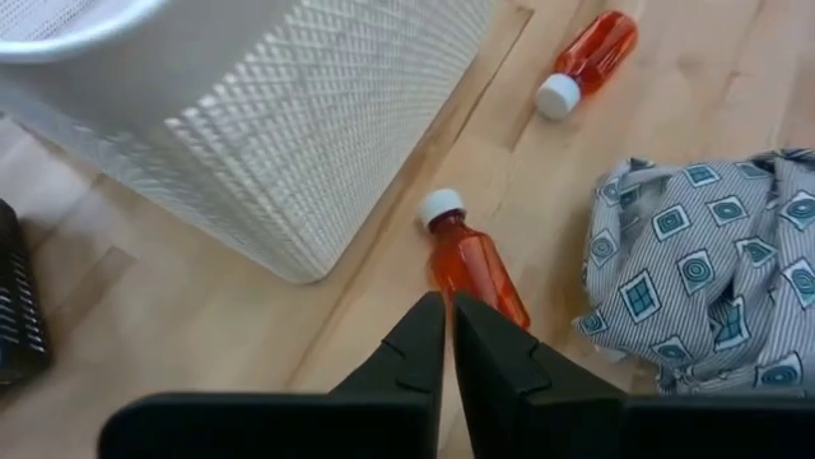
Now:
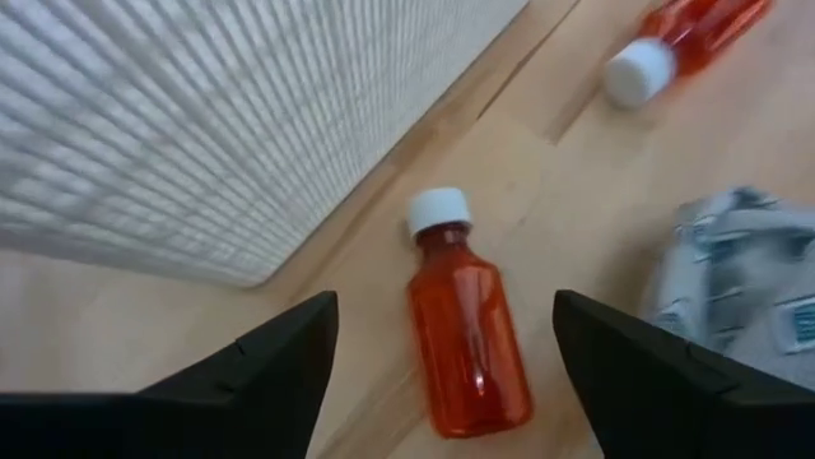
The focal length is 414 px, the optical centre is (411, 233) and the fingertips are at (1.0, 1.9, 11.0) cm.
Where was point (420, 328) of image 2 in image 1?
[444, 283]
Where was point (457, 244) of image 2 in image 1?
[458, 224]
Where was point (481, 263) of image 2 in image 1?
[478, 233]
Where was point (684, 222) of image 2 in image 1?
[601, 185]
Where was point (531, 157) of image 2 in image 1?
[497, 161]
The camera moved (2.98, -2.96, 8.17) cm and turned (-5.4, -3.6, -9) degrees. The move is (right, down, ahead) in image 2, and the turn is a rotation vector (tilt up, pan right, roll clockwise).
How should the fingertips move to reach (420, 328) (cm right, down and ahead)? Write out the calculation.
Same point in image 1: (444, 283)
Lens distortion: small
With the camera's turn undone = (444, 283) rotated by (5.4, 3.6, 9) degrees = (465, 251)
Parallax in y = 251 − 328 = -77 px
Pixels from centre = 251 − 233 = 18 px
Depth = (focal length × move down − pixels from centre × move ahead) / parallax = (414 × (-2.96) − 18 × 8.17) / (-77) = (-1225.44 − 147.06) / (-77) = -1372.5 / (-77) = 17.8 cm
Right of the camera = (x − centre x) × depth / focal length = (420 − 411) × 17.8 / 414 = 0.4 cm
Down from the camera = (y − centre y) × depth / focal length = (328 − 233) × 17.8 / 414 = 4.1 cm
Offset = (right, down, depth) − fingertips = (0.4, 4.1, 17.8) − (1.0, 1.9, 11.0) = (-0.6, 2.2, 6.8) cm
Between the fingers? no
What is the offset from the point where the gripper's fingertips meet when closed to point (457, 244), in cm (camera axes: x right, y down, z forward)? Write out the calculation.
Same point in image 1: (458, 224)
Lens distortion: small
With the camera's turn undone = (458, 224) rotated by (5.4, 3.6, 9) degrees = (489, 194)
Parallax in y = 194 − 244 = -50 px
Pixels from centre = 194 − 233 = -39 px
Depth = (focal length × move down − pixels from centre × move ahead) / parallax = (414 × (-2.96) − (-39) × 8.17) / (-50) = (-1225.44 − (-318.63)) / (-50) = -906.81 / (-50) = 18.1 cm
Right of the camera = (x − centre x) × depth / focal length = (457 − 411) × 18.1 / 414 = 2.0 cm
Down from the camera = (y − centre y) × depth / focal length = (244 − 233) × 18.1 / 414 = 0.5 cm
Offset = (right, down, depth) − fingertips = (2.0, 0.5, 18.1) − (1.0, 1.9, 11.0) = (1.0, -1.4, 7.1) cm
Between the fingers? no
